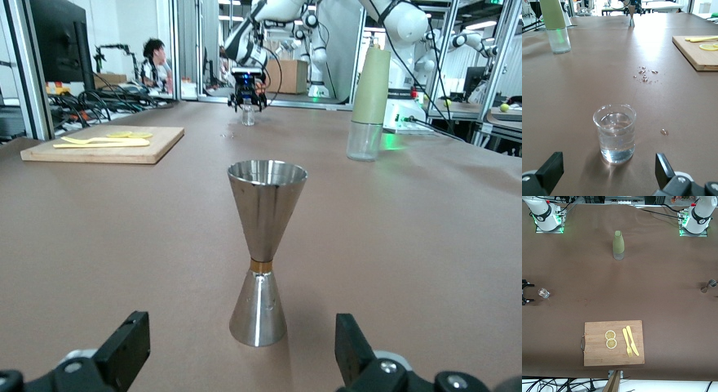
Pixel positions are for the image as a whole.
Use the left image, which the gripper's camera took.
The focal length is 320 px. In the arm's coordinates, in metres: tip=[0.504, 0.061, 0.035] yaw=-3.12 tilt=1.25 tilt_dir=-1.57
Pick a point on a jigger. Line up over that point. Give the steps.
Jigger: at (263, 250)
Where the gripper would land: (243, 381)
Offset right in the picture: about 0.010 m
Offset up in the picture: about 0.043 m
Picture right, in the arm's axes = (cos(yaw), sin(yaw)) = (cos(-3.12), sin(-3.12)) = (-1.000, -0.022)
Picture up, in the arm's axes = (-sin(yaw), cos(yaw)) = (0.022, -1.000)
Move = offset right * picture right + offset up * picture up = 0.010 * (-1.000, -0.022) + 0.043 * (0.022, -1.000) = (-0.009, -0.043) m
New position = tip + move = (0.504, 0.061) + (-0.009, -0.043) = (0.495, 0.018) m
Distance to move = sqrt((-0.009)^2 + (-0.043)^2) = 0.044 m
Lined up already (within 0.02 m)? 0.044 >= 0.02, so no
